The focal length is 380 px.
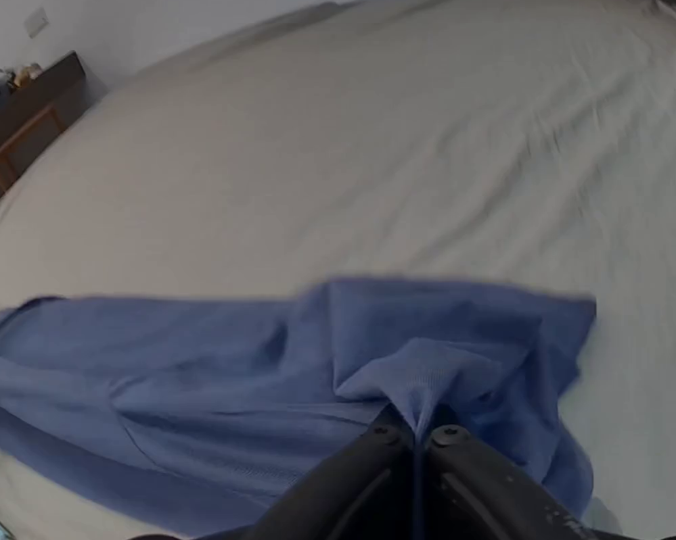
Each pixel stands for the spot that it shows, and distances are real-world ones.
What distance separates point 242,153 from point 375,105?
0.611 feet

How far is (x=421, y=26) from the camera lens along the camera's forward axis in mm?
703

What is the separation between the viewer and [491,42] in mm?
547

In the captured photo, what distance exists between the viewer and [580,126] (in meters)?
0.33

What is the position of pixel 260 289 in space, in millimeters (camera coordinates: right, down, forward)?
(-62, 16, 308)

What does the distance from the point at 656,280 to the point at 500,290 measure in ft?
0.38

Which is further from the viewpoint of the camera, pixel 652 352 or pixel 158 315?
pixel 158 315

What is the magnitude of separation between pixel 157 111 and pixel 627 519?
1.01m

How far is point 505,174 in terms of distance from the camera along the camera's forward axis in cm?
31.0

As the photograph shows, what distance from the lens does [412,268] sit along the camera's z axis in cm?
27.4

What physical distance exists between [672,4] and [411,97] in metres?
0.92

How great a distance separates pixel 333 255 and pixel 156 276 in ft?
0.62

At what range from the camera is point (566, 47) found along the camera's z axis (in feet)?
1.56

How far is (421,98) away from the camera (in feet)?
1.49

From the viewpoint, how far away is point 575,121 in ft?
1.10

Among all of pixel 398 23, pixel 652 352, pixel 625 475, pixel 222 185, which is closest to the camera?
pixel 625 475

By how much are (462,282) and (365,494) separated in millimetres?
201

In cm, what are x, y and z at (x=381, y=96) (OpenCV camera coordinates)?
(5.3, -23.6, 48.6)

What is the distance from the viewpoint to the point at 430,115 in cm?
41.6

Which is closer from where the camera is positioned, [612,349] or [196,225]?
[612,349]

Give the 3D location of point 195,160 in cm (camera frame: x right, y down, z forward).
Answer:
(-21.0, -15.1, 52.3)

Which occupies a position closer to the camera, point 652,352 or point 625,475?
point 625,475

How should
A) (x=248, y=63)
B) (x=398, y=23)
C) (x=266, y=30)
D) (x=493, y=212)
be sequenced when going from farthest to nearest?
(x=266, y=30) → (x=248, y=63) → (x=398, y=23) → (x=493, y=212)
